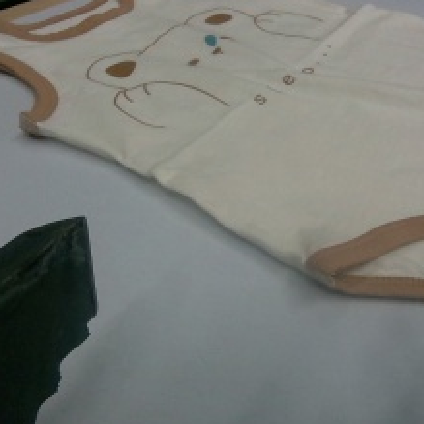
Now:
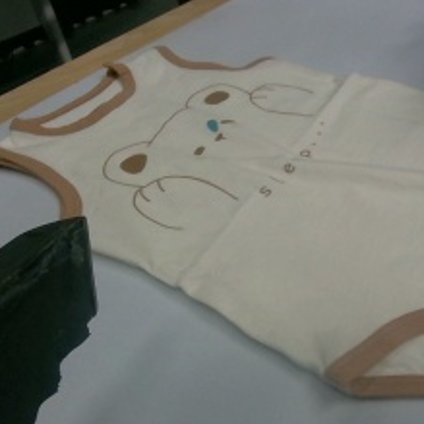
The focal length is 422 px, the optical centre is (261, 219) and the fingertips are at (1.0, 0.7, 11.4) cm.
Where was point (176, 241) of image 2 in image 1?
[156, 136]
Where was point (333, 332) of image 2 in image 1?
[321, 228]
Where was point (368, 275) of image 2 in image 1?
[367, 180]
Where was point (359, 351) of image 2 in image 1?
[348, 249]
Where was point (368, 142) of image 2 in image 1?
[378, 64]
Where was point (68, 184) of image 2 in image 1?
[47, 83]
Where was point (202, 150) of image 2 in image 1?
[196, 61]
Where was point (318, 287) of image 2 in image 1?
[308, 187]
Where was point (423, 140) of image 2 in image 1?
out of view
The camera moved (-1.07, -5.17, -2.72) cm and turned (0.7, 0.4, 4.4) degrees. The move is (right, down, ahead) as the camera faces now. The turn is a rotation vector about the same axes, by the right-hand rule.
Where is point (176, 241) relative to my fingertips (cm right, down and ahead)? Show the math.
Same point in image 1: (156, 136)
Lens distortion: small
Corrected for the turn = (156, 136) rotated by (-0.7, -0.4, -4.4) degrees = (147, 150)
Parallax in y = 150 − 241 = -91 px
Pixels from centre = 150 − 219 = -69 px
Depth = (focal length × move down − pixels from centre × move ahead) / parallax = (422 × (-5.17) − (-69) × (-2.72)) / (-91) = (-2181.74 − 187.68) / (-91) = -2369.42 / (-91) = 26.0 cm
Right of the camera = (x − centre x) × depth / focal length = (176 − 261) × 26.0 / 422 = -5.2 cm
Down from the camera = (y − centre y) × depth / focal length = (241 − 219) × 26.0 / 422 = 1.4 cm
Offset = (right, down, depth) − fingertips = (-5.2, 1.4, 26.0) − (1.0, 0.7, 11.4) = (-6.2, 0.7, 14.6) cm
Between the fingers? no
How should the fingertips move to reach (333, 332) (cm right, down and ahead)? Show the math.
Same point in image 1: (321, 228)
Lens distortion: small
Corrected for the turn = (321, 228) rotated by (-0.7, -0.4, -4.4) degrees = (319, 229)
Parallax in y = 229 − 332 = -103 px
Pixels from centre = 229 − 219 = 10 px
Depth = (focal length × move down − pixels from centre × move ahead) / parallax = (422 × (-5.17) − 10 × (-2.72)) / (-103) = (-2181.74 − (-27.2)) / (-103) = -2154.54 / (-103) = 20.9 cm
Right of the camera = (x − centre x) × depth / focal length = (333 − 261) × 20.9 / 422 = 3.6 cm
Down from the camera = (y − centre y) × depth / focal length = (332 − 219) × 20.9 / 422 = 5.6 cm
Offset = (right, down, depth) − fingertips = (3.6, 5.6, 20.9) − (1.0, 0.7, 11.4) = (2.6, 4.9, 9.5) cm
Between the fingers? no
